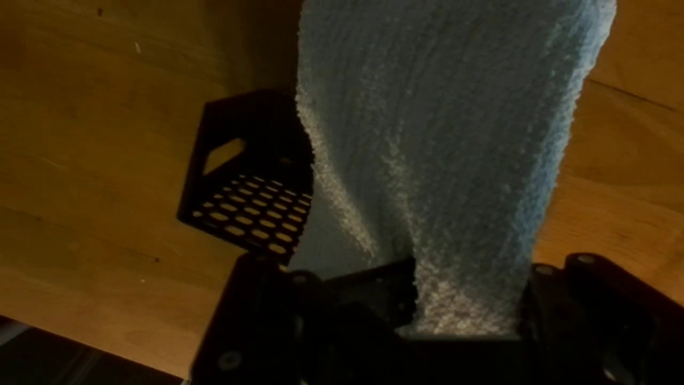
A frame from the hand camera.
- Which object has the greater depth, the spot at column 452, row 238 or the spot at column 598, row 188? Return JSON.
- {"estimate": "spot at column 598, row 188"}
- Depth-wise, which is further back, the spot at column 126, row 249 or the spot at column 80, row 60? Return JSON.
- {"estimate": "spot at column 126, row 249"}
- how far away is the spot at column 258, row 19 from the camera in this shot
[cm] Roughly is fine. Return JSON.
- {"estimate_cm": 33}
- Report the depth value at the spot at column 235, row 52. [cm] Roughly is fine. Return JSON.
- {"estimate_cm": 34}
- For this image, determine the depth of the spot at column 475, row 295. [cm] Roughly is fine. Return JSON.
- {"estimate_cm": 10}
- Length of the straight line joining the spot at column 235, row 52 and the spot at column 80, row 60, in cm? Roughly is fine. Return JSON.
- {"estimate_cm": 15}
